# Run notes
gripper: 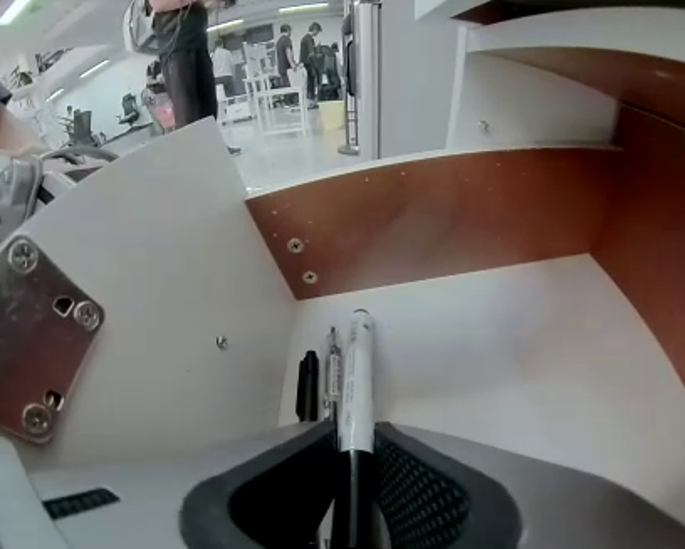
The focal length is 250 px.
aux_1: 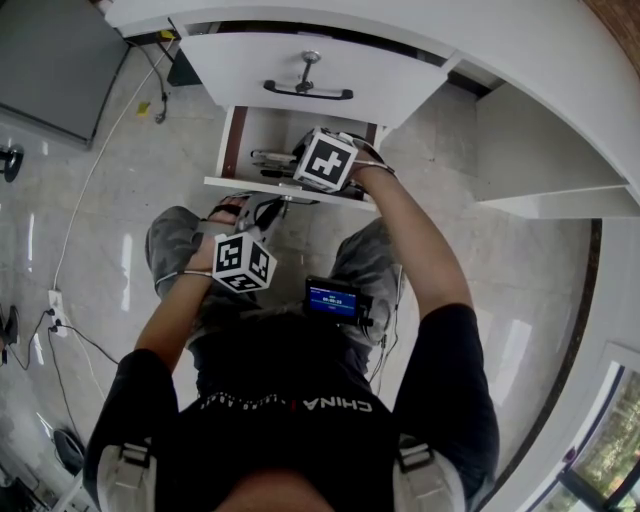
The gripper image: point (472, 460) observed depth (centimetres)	6
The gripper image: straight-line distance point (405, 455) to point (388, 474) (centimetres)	2
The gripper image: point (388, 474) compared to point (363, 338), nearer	point (388, 474)
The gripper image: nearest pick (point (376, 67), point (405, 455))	point (405, 455)
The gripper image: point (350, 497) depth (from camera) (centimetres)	8
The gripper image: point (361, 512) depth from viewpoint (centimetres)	8
